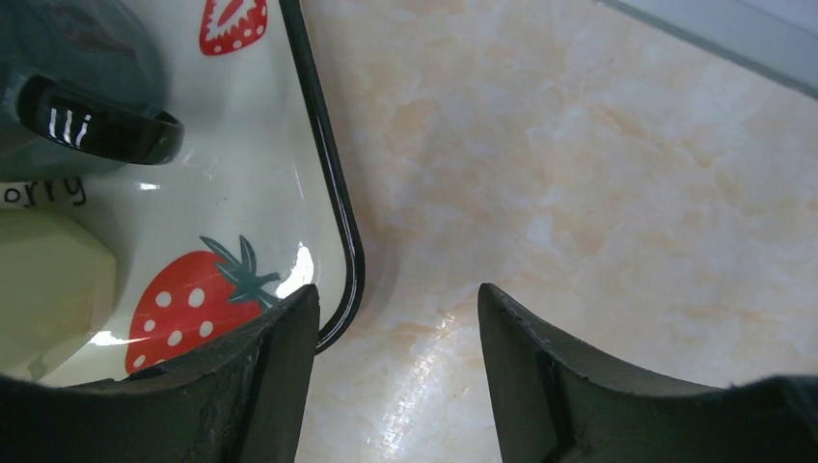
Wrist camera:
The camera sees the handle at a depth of 12.3cm.
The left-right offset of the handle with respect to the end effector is 8.0cm to the left.
